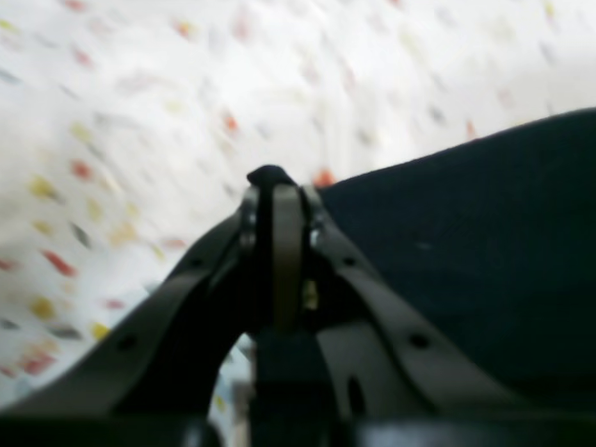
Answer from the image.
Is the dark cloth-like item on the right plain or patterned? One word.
plain
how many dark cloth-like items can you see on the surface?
just one
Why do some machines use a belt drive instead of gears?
Belts run quieter, need no lubrication and can slip to absorb shock loads.
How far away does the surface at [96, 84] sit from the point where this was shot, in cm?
19.8 centimetres.
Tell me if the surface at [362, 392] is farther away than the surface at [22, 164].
No.
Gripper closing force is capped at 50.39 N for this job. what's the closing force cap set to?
50.39 N
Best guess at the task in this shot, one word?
folding
